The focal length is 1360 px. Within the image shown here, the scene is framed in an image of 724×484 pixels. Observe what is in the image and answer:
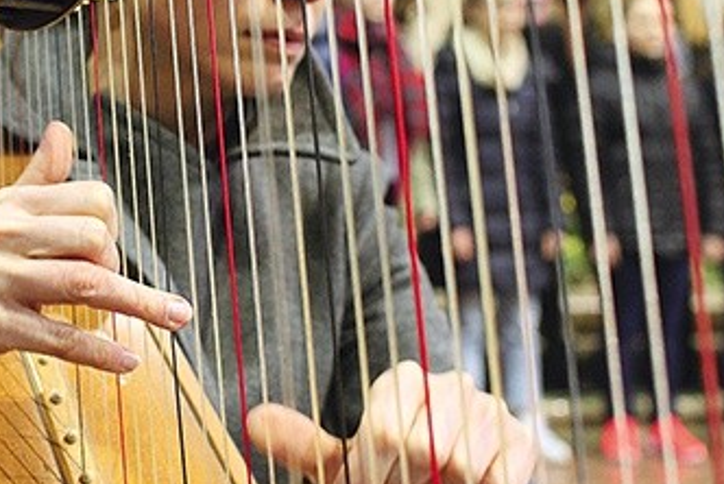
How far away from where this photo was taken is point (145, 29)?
0.68 metres

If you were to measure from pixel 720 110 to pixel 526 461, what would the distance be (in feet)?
0.99

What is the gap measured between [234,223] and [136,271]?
0.13 metres

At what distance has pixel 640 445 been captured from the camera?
3310mm

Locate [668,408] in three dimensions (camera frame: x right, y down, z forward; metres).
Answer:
(0.08, 0.05, 0.38)

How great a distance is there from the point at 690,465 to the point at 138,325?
2680 mm

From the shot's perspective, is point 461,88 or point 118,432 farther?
point 118,432

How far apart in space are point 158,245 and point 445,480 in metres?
0.23

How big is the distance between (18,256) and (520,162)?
2.25 m

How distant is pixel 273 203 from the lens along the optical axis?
0.60 m

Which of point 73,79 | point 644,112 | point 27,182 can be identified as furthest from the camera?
point 644,112

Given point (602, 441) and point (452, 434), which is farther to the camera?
point (602, 441)

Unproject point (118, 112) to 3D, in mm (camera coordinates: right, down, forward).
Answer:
(-132, -71, 731)

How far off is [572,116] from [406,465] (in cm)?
217

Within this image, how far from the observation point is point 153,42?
68 cm

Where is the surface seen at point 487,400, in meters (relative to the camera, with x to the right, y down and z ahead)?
(0.05, 0.07, 0.58)

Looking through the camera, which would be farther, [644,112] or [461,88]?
[644,112]

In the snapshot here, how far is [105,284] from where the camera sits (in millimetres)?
576

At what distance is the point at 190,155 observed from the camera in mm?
757

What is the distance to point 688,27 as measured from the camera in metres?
3.26

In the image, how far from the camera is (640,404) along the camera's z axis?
364 centimetres

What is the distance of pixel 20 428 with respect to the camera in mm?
749

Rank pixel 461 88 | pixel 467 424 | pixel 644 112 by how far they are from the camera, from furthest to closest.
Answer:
pixel 644 112 > pixel 467 424 > pixel 461 88
